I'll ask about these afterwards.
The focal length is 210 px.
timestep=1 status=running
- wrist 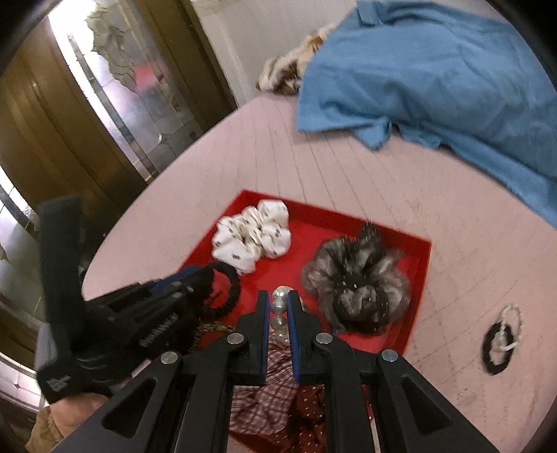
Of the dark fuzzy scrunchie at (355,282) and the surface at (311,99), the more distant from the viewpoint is the surface at (311,99).
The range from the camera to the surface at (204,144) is 512 mm.
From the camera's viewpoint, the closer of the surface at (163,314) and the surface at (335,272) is the surface at (163,314).
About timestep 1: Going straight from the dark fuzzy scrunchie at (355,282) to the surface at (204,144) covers 525 mm.
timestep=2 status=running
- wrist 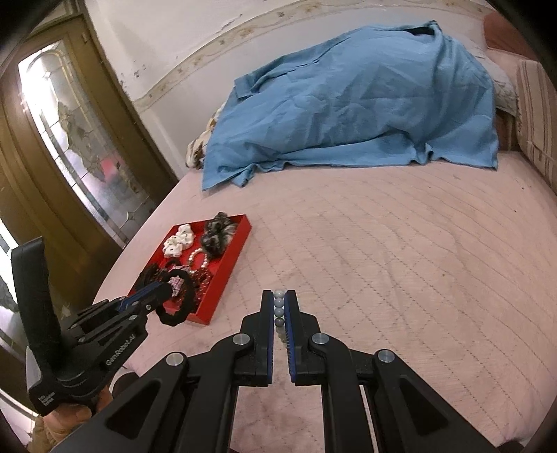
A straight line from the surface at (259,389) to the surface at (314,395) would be 69 mm long.
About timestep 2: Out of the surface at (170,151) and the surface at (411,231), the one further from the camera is the surface at (170,151).
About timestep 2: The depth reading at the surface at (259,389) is 218 mm.
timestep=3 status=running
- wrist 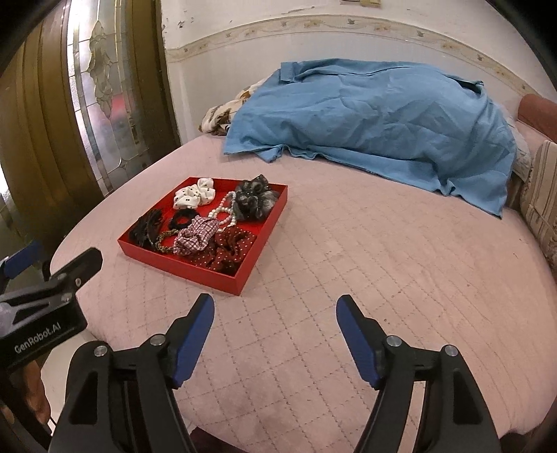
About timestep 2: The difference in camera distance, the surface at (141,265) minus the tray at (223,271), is 176 mm.
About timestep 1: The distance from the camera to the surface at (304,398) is 123 mm.
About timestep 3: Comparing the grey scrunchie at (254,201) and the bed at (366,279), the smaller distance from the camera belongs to the bed.
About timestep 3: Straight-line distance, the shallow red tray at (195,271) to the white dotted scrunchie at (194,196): 199 mm.
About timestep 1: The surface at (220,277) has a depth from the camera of 241 mm.
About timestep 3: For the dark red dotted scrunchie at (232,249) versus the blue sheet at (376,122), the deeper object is the blue sheet.
